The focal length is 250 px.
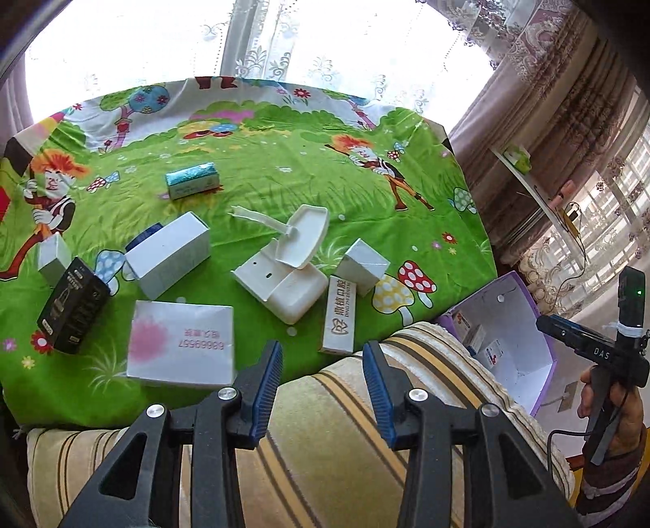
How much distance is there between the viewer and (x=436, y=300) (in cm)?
31.6

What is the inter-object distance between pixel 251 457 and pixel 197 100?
0.637m

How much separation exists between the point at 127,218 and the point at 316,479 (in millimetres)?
335

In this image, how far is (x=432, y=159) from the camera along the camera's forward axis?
481 millimetres

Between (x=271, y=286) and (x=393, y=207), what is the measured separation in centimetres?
25.8

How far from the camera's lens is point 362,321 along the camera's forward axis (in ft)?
0.872

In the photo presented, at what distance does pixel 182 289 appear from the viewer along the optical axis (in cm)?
22.1

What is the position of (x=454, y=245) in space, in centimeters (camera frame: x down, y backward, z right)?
(-6.3, -40.0, 23.9)

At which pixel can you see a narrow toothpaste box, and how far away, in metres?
(340, 315), 0.242 metres

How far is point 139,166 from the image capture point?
29.1 centimetres

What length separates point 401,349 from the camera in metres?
0.216

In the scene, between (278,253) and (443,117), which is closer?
(278,253)

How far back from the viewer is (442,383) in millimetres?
174

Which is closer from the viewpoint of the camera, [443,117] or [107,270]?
[107,270]

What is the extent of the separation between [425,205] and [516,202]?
56.37 inches

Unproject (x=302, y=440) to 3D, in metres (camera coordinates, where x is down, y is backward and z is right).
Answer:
(0.101, -0.135, -0.012)

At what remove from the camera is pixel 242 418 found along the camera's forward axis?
0.228 feet

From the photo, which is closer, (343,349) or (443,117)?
(343,349)
